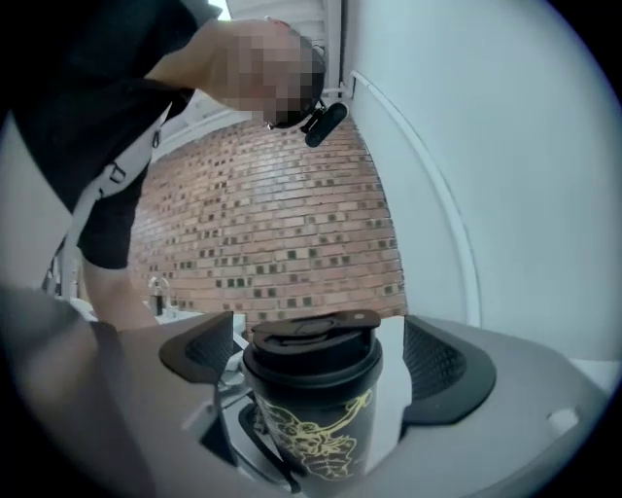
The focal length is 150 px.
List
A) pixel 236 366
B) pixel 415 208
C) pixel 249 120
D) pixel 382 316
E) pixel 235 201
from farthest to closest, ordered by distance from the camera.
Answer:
pixel 249 120
pixel 235 201
pixel 382 316
pixel 415 208
pixel 236 366

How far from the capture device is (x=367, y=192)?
0.808 m

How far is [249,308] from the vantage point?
2.224 feet

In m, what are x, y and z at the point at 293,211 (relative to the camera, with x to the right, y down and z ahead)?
(-0.121, -0.194, 0.794)

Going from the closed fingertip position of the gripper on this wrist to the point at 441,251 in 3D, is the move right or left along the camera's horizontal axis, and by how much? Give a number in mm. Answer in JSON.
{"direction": "right", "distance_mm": 452}

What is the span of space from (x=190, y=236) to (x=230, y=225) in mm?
325

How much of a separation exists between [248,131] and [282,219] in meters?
0.951

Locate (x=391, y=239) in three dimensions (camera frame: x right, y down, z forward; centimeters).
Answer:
(41.1, -3.6, 73.7)

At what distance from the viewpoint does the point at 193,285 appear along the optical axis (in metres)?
0.710

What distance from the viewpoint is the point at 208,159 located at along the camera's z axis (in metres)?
0.954

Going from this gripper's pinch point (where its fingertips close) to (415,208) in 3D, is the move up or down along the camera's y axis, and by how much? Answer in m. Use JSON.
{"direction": "up", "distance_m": 0.214}

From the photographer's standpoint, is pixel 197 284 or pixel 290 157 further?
pixel 290 157

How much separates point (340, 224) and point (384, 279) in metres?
0.366

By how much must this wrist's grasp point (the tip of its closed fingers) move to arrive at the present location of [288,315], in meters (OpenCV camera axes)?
(-0.123, 0.284, 0.562)

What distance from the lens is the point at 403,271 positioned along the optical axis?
2.256 ft

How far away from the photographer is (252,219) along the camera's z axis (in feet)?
2.602

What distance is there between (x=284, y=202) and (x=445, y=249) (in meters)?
0.785

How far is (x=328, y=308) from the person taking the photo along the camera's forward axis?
67.2cm

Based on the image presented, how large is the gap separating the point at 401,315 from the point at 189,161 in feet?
6.468

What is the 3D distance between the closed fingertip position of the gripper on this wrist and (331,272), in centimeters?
61.6

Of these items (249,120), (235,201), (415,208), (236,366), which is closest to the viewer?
(236,366)

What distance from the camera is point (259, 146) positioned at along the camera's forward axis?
94.3cm

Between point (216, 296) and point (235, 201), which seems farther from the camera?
point (235, 201)

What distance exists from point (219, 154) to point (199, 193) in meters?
0.383

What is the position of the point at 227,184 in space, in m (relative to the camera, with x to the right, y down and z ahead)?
(-0.590, -0.423, 0.867)

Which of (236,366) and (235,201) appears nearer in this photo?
(236,366)

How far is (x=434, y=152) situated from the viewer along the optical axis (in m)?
0.362
